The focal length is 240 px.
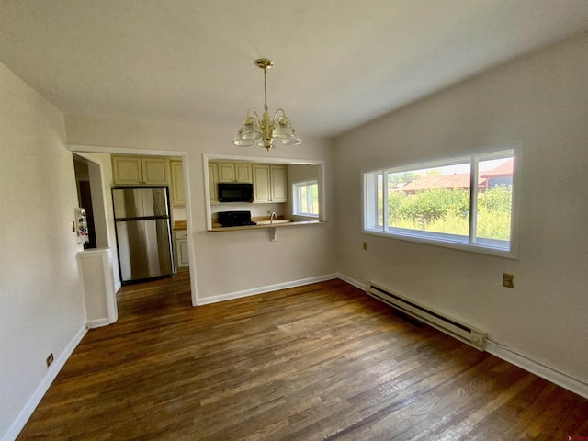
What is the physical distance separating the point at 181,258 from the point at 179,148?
8.46 feet

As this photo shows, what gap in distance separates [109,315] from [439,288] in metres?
3.75

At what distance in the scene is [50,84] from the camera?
1.99m

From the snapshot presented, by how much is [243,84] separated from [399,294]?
2.88 m

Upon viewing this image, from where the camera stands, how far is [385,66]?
1.89 metres

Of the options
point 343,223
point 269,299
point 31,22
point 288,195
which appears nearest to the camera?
point 31,22

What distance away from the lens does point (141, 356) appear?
2.27m

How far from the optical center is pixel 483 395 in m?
1.69

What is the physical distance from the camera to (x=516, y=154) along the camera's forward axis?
191cm

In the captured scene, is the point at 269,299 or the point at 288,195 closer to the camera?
the point at 269,299

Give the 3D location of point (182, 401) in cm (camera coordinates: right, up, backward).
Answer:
(-79, -129, -172)

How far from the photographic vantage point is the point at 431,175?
2709mm

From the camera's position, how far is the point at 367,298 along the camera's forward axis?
339cm

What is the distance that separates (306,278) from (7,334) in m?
3.21

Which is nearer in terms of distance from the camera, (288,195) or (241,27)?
(241,27)

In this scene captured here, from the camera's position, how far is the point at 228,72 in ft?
6.20

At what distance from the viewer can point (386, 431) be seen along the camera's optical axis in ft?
4.78

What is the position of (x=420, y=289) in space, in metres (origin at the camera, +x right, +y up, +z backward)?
(1.45, -0.80, -2.79)

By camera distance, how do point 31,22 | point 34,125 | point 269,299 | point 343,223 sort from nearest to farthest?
point 31,22
point 34,125
point 269,299
point 343,223

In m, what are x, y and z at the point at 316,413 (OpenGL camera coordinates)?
(0.15, -1.27, -1.59)

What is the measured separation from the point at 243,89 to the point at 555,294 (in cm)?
295

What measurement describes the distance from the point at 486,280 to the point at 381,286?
4.29 ft

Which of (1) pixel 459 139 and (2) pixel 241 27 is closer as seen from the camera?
(2) pixel 241 27
